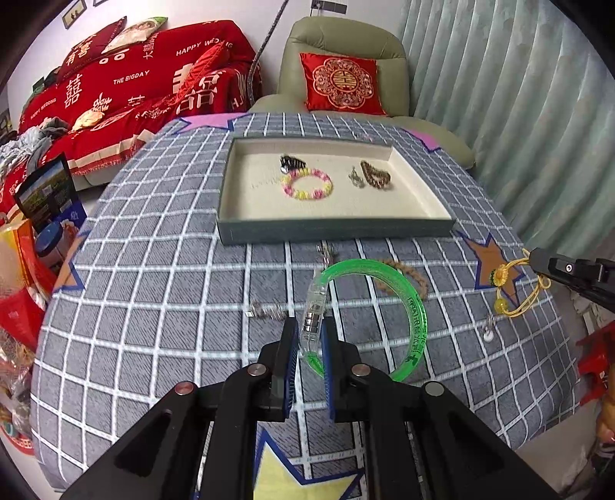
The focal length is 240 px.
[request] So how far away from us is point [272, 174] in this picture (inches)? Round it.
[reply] 13 inches
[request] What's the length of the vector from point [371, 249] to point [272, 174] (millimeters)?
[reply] 179 millimeters
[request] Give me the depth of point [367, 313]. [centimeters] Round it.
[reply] 21 centimeters
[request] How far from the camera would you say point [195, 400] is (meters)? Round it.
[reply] 0.06 meters
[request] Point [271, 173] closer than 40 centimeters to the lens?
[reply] yep
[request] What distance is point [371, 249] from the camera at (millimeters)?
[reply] 258 millimeters
